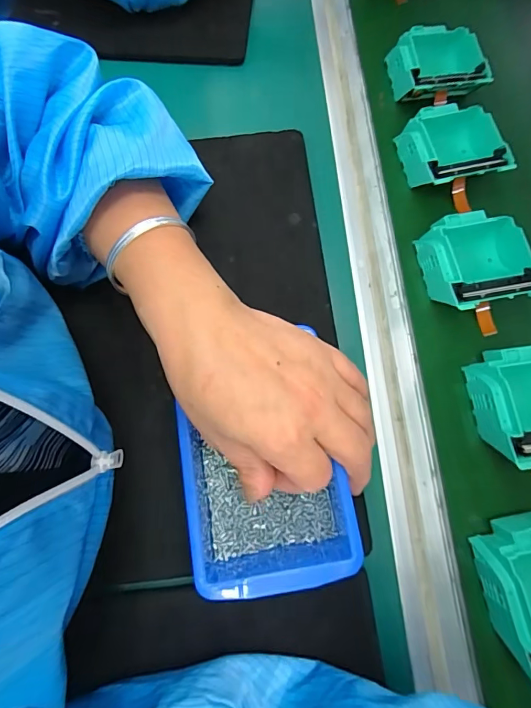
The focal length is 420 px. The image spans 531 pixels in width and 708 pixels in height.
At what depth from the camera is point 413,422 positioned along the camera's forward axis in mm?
341

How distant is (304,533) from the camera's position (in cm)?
30.3

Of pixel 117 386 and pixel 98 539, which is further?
pixel 117 386

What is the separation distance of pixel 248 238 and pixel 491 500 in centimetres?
27.2

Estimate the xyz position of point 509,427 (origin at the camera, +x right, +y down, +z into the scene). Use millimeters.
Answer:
(168, 45, 311)

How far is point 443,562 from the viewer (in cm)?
32.9

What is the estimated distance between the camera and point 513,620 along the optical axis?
29.7 cm

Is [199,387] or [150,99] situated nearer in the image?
[199,387]

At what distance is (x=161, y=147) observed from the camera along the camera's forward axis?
257mm

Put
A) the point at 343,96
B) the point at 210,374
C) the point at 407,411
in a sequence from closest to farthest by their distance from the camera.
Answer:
the point at 210,374 < the point at 407,411 < the point at 343,96

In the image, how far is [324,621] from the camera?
1.012ft

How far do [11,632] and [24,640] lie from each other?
11 mm

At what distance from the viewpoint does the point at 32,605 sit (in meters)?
0.190

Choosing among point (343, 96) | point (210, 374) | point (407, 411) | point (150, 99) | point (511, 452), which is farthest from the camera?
point (343, 96)

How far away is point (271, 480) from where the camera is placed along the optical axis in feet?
0.882

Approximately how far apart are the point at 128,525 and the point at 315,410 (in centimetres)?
18.2

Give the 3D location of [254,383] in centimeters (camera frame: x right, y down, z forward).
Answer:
(-0.7, 1.2, 23.3)

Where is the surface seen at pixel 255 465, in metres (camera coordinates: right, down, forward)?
(-0.007, 0.062, 0.267)

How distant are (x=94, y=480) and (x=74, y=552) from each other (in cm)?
3.5

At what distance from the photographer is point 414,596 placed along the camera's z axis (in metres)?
0.314

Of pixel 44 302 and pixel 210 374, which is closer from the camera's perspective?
pixel 210 374

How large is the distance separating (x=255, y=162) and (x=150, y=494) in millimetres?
289

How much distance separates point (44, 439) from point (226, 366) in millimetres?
116
